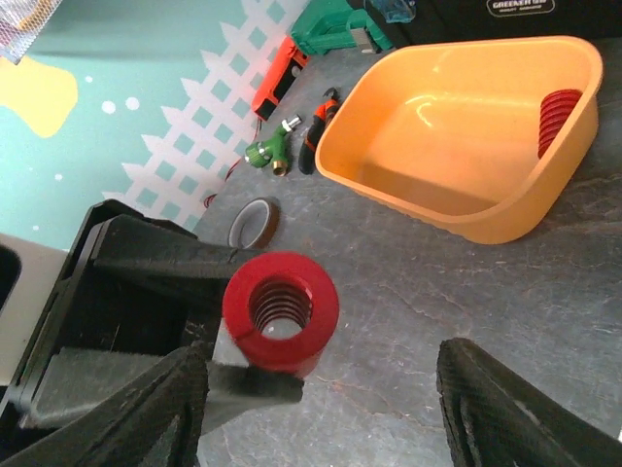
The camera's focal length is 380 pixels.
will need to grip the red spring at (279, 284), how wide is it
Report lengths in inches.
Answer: 1.1 in
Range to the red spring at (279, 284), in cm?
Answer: 9.5 cm
